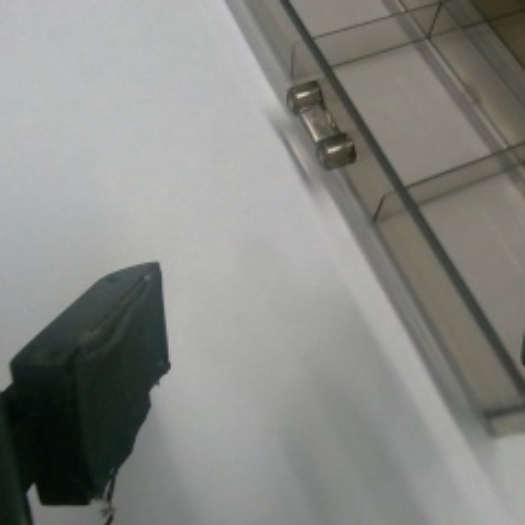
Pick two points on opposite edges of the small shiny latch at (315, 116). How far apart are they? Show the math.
Physical size ≈ 3.4 cm
Edges: (299, 86), (344, 166)
Apparent size = √((344 - 299)² + (166 - 86)²) = 92 px
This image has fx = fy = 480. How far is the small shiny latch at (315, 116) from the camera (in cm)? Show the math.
Distance from the camera = focal length × physical size / apparent size = 480 × 3.4 / 92 = 17.7 cm
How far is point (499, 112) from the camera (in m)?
0.198
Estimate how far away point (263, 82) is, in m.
0.192
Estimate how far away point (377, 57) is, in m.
0.202
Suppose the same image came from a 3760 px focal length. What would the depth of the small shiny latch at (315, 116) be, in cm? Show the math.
Distance from the camera = focal length × physical size / apparent size = 3760 × 3.4 / 92 = 139.0 cm
